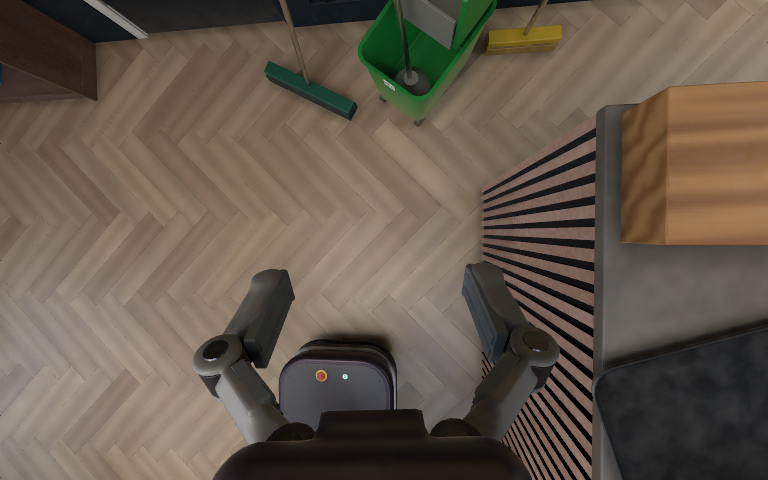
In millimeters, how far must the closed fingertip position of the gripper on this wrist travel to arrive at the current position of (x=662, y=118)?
473

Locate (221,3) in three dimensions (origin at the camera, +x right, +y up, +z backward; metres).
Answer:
(-0.730, 1.062, -1.298)

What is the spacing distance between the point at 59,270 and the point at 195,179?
95.9 cm

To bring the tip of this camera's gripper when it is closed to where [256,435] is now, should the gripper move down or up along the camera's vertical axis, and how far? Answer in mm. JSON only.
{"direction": "down", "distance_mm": 30}

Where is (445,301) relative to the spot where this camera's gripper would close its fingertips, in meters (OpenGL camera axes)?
(0.295, -0.276, -1.255)

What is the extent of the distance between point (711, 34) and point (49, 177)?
328.5 cm

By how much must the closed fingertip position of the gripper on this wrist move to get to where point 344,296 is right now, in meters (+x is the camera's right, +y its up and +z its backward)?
(-0.192, -0.263, -1.308)

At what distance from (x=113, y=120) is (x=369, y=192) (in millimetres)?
1434

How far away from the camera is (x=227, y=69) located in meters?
1.46

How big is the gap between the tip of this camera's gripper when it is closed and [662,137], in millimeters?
465

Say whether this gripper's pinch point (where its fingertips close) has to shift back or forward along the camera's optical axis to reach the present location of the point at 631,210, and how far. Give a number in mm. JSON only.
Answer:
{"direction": "forward", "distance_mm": 307}

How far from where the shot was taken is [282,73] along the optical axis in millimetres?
1350

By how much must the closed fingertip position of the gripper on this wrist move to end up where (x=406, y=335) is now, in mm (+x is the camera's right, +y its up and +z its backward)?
(112, -446, -1280)

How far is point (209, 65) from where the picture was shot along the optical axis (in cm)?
146.7

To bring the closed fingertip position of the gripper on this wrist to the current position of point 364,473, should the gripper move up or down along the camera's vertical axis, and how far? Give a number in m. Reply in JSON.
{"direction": "down", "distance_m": 0.022}

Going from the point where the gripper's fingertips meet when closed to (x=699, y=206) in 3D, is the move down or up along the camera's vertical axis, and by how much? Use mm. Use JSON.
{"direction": "up", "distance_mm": 58}

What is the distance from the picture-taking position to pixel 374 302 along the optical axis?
55.58 inches

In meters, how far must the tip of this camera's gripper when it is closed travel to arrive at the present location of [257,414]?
0.06

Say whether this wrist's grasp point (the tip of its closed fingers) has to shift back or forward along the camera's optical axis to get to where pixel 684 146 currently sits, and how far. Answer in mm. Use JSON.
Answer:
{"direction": "forward", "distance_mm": 242}

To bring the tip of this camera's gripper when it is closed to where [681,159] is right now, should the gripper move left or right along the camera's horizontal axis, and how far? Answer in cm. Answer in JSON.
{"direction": "right", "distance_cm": 37.6}
